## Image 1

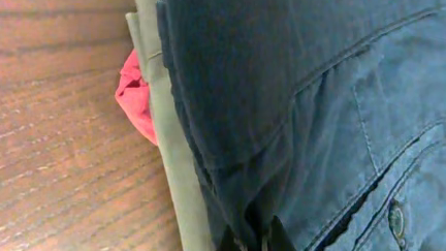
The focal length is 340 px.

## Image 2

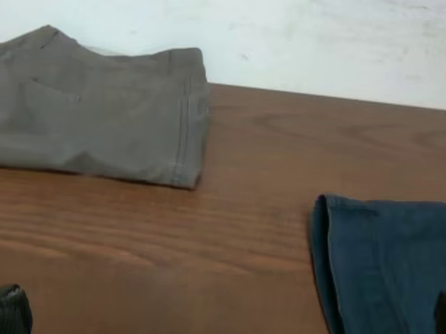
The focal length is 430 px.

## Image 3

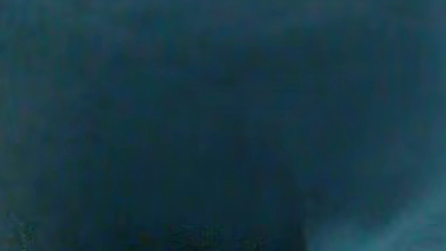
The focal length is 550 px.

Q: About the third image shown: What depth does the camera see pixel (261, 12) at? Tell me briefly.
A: Pixel (261, 12) appears at a camera distance of 4.4 inches.
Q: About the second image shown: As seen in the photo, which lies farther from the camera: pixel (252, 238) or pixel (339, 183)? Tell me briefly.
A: Between pixel (252, 238) and pixel (339, 183), the one lying at greater depth is pixel (339, 183).
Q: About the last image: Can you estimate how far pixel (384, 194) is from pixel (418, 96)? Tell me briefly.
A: The 3D distance between pixel (418, 96) and pixel (384, 194) comes to 0.9 inches.
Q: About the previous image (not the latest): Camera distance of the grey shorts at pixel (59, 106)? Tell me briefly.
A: From the lens, the grey shorts at pixel (59, 106) is about 17.4 inches away.
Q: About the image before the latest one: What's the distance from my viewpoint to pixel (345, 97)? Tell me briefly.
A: The estimated depth of pixel (345, 97) from the camera is 24.1 inches.
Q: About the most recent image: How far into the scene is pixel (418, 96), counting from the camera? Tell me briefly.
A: The camera is separated from pixel (418, 96) by 4.8 inches.
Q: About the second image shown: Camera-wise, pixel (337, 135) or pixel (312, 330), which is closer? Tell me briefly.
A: Comparing how far pixel (337, 135) and pixel (312, 330) are from the camera, the nearer is pixel (312, 330).
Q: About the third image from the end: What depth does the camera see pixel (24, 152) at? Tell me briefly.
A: From the lens, pixel (24, 152) is about 6.6 inches away.
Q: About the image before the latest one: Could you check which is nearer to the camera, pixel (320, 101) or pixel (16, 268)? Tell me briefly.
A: Of pixel (320, 101) and pixel (16, 268), the lower depth value goes to pixel (16, 268).
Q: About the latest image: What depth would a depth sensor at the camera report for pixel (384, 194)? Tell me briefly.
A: The estimated depth of pixel (384, 194) from the camera is 4.9 inches.
